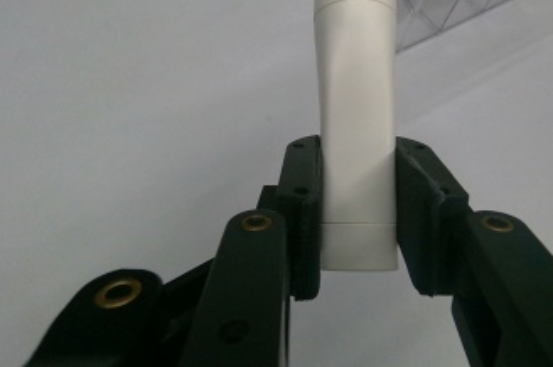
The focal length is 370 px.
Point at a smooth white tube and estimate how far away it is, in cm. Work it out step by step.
Pixel: (356, 132)
Endpoints: (321, 117), (393, 117)
Size in pixels = 393 - 321 = 72 px
Physical size ≈ 1.7 cm
Depth = focal length * physical size / size in pixels = 370 * 1.7 / 72 = 8.7 cm
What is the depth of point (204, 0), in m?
0.215
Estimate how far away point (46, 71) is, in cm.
17.8
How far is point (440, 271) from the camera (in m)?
0.076
